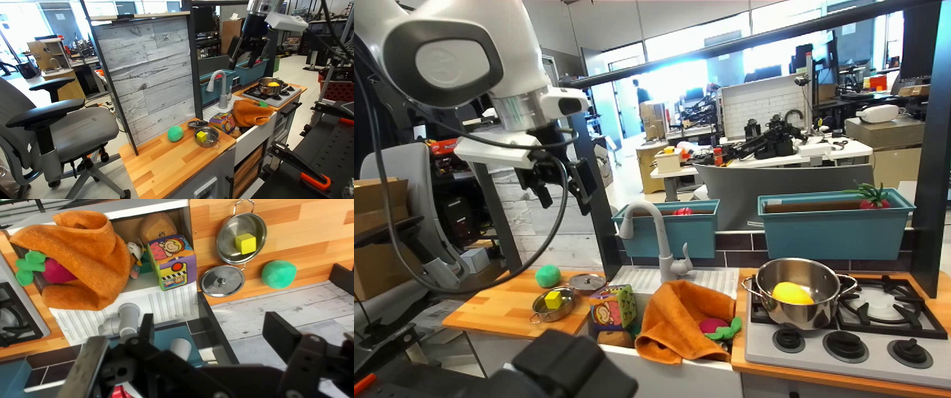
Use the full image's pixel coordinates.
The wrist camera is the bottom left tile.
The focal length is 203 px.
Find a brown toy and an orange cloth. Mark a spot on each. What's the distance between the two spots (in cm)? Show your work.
Brown toy: at (157, 228), depth ≈ 41.8 cm
Orange cloth: at (80, 254), depth ≈ 37.8 cm
Offset in the image plane ≈ 15.3 cm
Depth offset = 41.8 − 37.8 = 4.0 cm
Straight-line distance = √(offset in the image plane² + depth offset²) = √(15.3² + 4.0²) = 15.8 cm
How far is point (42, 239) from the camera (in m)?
0.349
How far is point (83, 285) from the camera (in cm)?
45.1
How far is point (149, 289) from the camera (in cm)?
45.0
